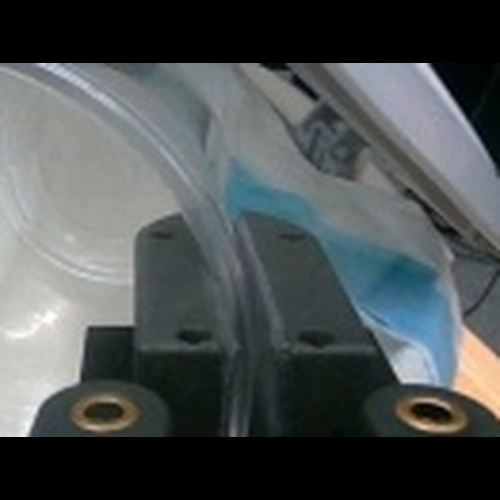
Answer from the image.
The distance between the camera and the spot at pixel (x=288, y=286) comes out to 0.09m.
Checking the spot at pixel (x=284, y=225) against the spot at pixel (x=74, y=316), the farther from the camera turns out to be the spot at pixel (x=74, y=316).
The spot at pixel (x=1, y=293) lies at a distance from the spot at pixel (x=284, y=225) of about 0.07m.
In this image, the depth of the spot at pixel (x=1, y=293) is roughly 0.16m.
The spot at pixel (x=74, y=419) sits 0.07m from the camera.
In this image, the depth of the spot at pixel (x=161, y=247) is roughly 0.10m.
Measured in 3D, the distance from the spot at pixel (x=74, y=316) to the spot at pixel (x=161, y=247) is 0.07m.
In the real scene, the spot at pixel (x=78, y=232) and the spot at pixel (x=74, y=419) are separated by 0.10m, point to point.
